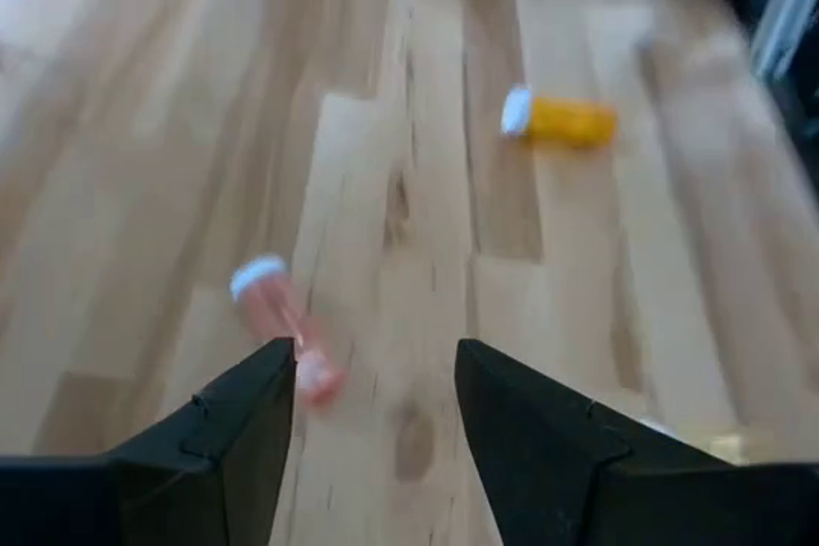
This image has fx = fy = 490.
Query: Relative to the claw's center line in the wrist camera, how far up or down is the orange bottle near (574, 122)? A rough figure will do.
Result: 43 millimetres up.
Query: Is the gripper lined up with the white cap near (267, 264) to within 20 millimetres? (yes/no)
Result: No.
Query: What distance separates the white cap near (267, 264) from the camera? A rough figure will do.
Result: 213 millimetres.
Query: How much more must the gripper move forward for its fingers to be level with the pink bottle near (264, 294)? A rough figure will do.
Result: 118 millimetres.
Query: How big is the sideways gap from the hand to the orange bottle near (574, 122), and which way? A rough figure will do.
Result: 129 millimetres right.
Query: Forward distance along the tool axis, fingertips to the orange bottle near (574, 122)? A rough figure will do.
Result: 209 millimetres.
